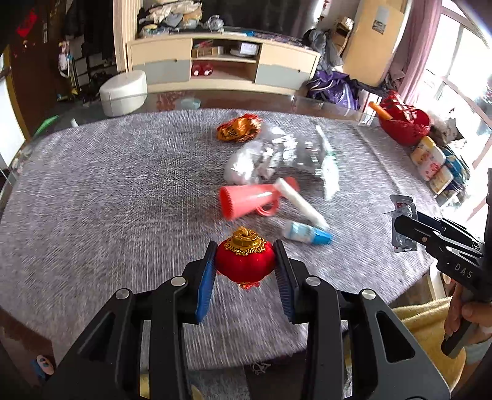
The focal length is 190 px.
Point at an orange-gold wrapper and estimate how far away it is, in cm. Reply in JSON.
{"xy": [238, 128], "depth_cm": 26.2}
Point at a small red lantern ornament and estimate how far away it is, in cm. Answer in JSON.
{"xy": [244, 265], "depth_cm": 9.6}
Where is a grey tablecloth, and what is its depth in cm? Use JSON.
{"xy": [108, 185], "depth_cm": 20.7}
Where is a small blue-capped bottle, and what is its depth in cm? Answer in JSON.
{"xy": [307, 235], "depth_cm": 19.4}
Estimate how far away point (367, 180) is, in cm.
30.0
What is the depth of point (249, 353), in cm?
12.7
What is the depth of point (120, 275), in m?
0.148
